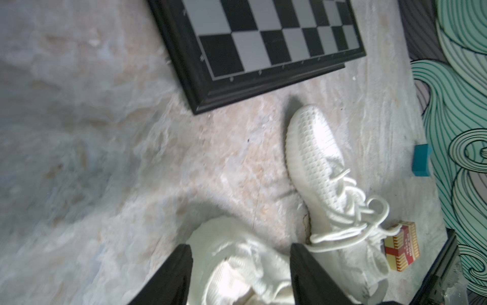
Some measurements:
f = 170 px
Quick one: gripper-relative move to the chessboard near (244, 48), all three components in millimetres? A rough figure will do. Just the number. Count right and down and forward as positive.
[4, -100, 129]
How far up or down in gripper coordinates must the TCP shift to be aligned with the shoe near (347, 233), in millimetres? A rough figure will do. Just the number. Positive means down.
68
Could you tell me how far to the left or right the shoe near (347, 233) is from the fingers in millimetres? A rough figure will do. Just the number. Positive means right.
118
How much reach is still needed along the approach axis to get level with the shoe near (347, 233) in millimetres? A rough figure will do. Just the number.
69
